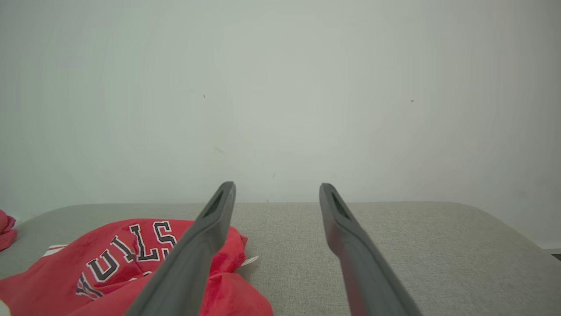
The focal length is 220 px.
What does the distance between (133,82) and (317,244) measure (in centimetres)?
64.7

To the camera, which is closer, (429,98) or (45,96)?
(429,98)

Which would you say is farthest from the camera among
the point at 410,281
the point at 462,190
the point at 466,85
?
the point at 462,190

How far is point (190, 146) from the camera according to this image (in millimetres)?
644

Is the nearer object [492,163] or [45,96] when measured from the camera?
[492,163]

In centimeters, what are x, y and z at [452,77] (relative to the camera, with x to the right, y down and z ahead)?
(42.1, -19.5, 50.7)

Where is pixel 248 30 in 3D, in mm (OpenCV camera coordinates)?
(-75, -315, 532)

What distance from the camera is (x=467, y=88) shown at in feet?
1.675

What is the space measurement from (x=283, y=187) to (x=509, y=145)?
0.617 meters

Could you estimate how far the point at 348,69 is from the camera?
53.1cm

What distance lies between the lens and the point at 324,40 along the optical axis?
0.519 m

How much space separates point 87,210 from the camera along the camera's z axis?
0.486 metres

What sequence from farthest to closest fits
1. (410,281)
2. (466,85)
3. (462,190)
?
1. (462,190)
2. (466,85)
3. (410,281)

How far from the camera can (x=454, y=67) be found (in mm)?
501

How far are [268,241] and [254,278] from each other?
70mm

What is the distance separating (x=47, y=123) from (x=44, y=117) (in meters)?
0.020

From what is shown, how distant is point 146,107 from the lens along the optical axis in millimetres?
623

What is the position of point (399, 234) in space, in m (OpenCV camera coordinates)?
(0.187, 0.119, 0.332)

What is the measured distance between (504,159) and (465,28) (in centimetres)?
35.9

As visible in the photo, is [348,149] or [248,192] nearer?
[348,149]

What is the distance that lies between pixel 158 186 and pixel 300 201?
460mm

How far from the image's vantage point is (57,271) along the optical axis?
250mm

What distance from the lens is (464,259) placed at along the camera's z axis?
275 millimetres
